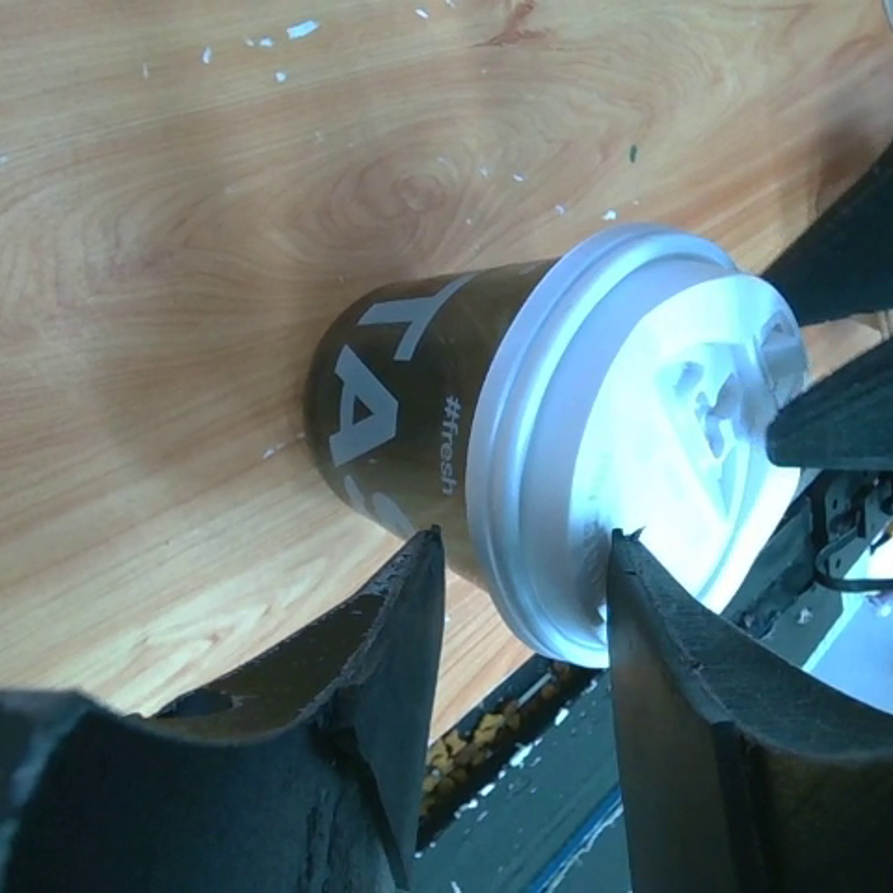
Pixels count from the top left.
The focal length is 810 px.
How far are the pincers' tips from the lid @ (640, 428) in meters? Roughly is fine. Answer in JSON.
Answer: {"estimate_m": 0.03}
